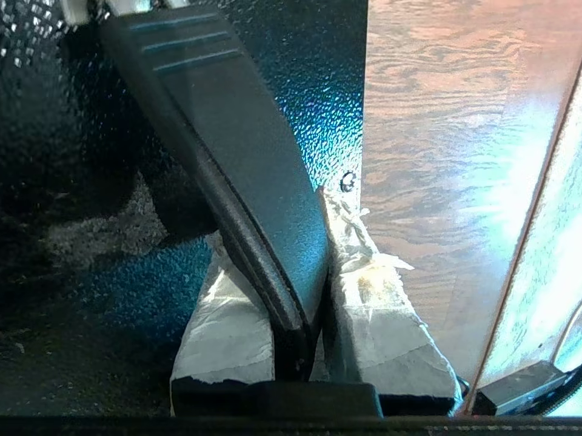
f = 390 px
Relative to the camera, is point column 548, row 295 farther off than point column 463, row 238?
Yes

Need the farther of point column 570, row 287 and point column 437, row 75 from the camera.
point column 570, row 287

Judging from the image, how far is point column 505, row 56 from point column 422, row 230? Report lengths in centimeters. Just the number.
25.6

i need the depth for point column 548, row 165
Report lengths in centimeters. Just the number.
65.7

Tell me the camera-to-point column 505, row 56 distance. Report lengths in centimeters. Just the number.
54.4

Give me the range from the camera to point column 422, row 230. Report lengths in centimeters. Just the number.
59.5

